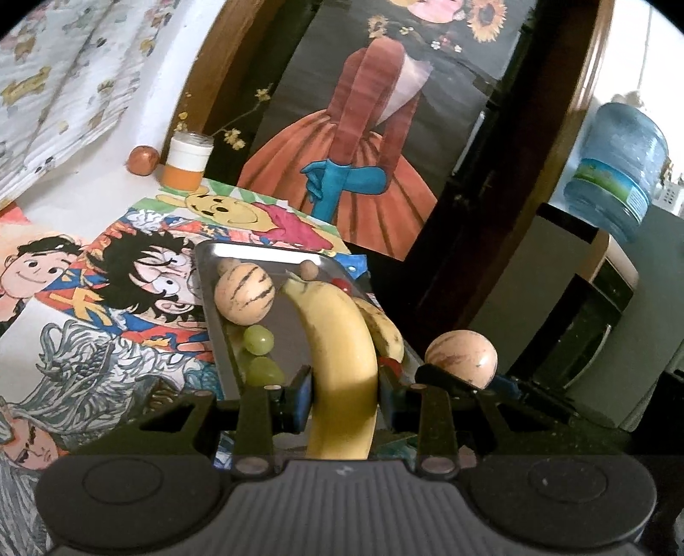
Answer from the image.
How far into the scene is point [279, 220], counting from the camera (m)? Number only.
0.589
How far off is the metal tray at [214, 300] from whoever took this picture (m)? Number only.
0.271
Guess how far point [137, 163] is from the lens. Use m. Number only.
0.478
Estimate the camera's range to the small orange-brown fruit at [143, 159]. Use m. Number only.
0.479
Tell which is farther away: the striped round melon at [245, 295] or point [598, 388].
point [598, 388]
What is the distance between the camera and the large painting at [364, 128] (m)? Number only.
0.825
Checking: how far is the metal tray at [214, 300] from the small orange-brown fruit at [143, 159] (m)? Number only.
0.433
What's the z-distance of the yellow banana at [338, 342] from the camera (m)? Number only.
0.132
